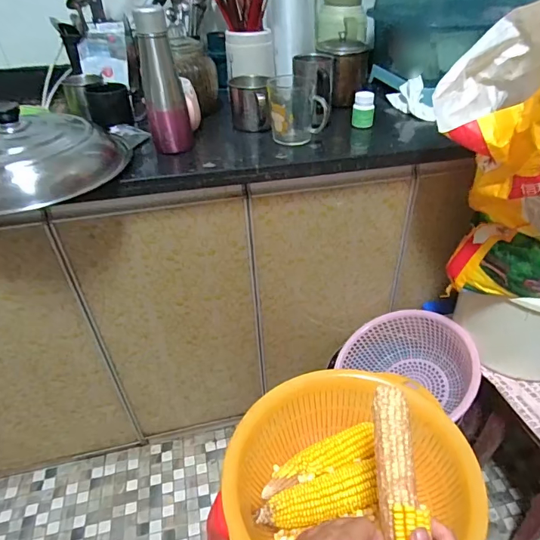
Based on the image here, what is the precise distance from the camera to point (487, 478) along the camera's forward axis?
107.5 cm

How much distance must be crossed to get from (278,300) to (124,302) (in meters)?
0.328

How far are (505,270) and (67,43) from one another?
1.034 meters

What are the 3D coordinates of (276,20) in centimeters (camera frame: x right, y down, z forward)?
(1.7, -54.2, 94.5)

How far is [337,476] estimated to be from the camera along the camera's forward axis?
0.547 metres

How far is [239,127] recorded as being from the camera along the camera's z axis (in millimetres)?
861

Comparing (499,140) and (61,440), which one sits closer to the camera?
(499,140)

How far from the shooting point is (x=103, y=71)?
0.980 meters

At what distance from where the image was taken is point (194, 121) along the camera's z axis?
31.87 inches

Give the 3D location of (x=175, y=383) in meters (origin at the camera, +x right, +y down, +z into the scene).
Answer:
(-0.231, 0.283, 1.060)

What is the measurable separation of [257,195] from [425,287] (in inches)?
20.35

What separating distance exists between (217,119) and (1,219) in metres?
0.428

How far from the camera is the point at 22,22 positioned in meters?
1.039

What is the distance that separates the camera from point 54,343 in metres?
0.903

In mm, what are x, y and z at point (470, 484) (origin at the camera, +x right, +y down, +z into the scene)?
(241, 258, 483)

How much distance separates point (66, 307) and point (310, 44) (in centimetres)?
77.7

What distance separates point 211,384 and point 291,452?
49.9 cm

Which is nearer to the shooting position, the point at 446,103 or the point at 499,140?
the point at 499,140

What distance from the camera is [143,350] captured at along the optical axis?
37.85 inches

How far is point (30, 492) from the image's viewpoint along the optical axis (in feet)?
3.541

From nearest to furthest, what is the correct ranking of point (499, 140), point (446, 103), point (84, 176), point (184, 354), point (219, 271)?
point (499, 140) < point (446, 103) < point (84, 176) < point (219, 271) < point (184, 354)

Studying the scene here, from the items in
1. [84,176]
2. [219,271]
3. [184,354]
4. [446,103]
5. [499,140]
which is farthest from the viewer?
[184,354]

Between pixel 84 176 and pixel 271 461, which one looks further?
pixel 84 176
